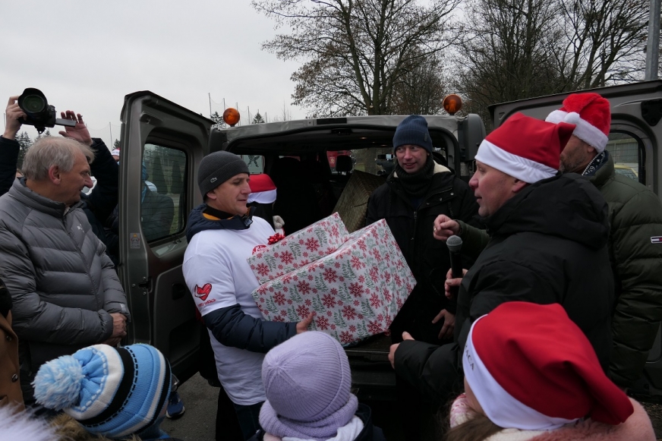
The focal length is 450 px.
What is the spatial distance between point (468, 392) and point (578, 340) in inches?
13.0

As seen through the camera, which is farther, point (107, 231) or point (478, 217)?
point (107, 231)

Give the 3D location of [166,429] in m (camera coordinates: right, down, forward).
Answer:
(-1.33, 1.68, 3.64)

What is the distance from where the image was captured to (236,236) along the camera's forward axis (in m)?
2.26

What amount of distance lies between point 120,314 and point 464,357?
192cm

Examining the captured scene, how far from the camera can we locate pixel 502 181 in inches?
63.7

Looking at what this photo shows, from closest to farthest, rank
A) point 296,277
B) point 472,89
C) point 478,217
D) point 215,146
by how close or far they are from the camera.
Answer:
point 296,277 < point 478,217 < point 215,146 < point 472,89

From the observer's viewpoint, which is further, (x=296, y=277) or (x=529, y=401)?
(x=296, y=277)

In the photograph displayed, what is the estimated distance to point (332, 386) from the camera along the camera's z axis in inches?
55.4

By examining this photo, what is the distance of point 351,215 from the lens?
4391 millimetres

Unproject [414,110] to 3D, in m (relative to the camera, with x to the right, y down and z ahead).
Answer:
(3.83, -5.02, 20.61)

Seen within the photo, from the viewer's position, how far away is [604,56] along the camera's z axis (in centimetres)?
1811

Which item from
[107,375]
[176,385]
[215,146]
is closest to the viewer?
[107,375]

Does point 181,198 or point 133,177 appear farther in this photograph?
point 181,198

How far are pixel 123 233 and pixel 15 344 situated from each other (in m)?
0.90

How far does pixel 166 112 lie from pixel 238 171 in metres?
1.00

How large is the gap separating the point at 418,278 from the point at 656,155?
1.59 meters

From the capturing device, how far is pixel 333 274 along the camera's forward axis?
1921 mm

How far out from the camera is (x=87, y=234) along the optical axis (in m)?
2.46

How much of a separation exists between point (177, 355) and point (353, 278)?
1.71 m

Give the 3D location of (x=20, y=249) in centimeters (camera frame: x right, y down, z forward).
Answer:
(-141, 13, 205)

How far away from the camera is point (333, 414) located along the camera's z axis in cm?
142

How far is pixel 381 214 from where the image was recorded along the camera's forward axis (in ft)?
10.1
